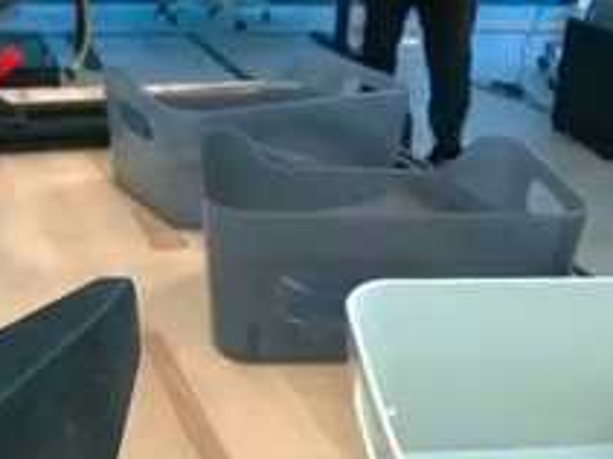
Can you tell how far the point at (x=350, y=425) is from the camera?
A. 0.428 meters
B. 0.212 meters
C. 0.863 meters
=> A.
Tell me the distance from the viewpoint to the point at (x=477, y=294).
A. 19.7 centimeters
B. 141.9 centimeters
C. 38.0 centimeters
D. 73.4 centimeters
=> C.
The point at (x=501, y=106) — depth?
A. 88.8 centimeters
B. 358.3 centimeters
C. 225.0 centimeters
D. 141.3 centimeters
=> B.
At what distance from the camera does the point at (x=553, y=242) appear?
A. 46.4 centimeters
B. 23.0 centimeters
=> A.
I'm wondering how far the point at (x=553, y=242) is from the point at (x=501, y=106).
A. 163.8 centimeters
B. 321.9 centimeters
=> B.
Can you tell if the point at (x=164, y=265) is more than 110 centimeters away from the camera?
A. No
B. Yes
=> A.
